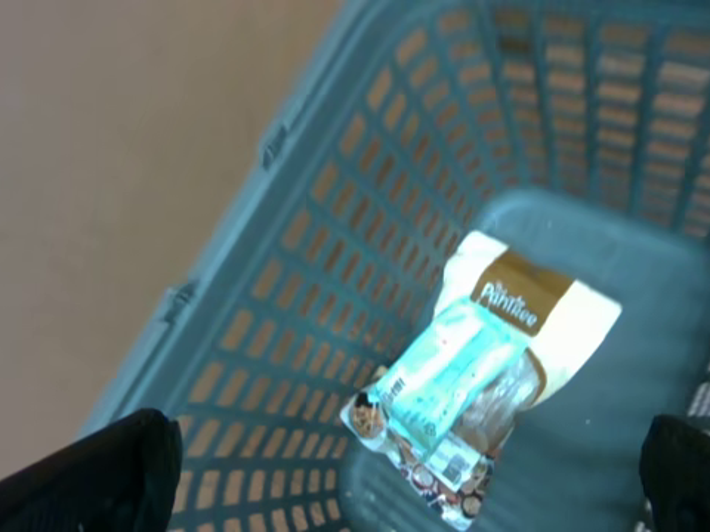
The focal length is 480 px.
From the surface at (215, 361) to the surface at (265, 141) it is 5 inches.
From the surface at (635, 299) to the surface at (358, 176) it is 10 inches.
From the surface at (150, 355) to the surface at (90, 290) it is 6 inches.
